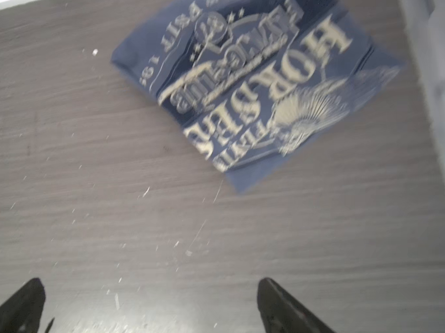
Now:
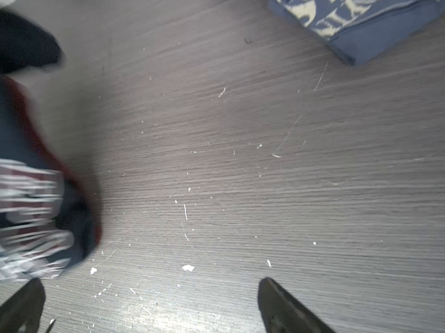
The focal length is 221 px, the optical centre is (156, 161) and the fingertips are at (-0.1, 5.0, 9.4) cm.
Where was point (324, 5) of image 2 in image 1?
[218, 146]
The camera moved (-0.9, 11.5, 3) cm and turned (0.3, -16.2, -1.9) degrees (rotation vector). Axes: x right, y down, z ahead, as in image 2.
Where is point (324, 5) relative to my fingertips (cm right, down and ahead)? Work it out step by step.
In image 1: (218, 146)
Lens distortion: small
With the camera's turn undone = (218, 146) rotated by (-0.3, 16.2, 1.9) degrees = (294, 149)
Parallax in y = 149 - 5 = 144 px
Pixels from centre = 149 - 161 = -12 px
Depth = (focal length · move down - pixels from centre · move ahead) / parallax = (221 · 11.5 - (-12) · 3) / 144 = (2541.5 - (-36)) / 144 = 2577.5 / 144 = 17.9 cm
Right of the camera ≈ 13.7 cm
Down from the camera ≈ -11.9 cm
Offset = (right, down, depth) - fingertips = (13.7, -11.9, 17.9) - (-0.1, 5.0, 9.4) = (13.8, -16.9, 8.5) cm
Is that point where the fingertips would close? no
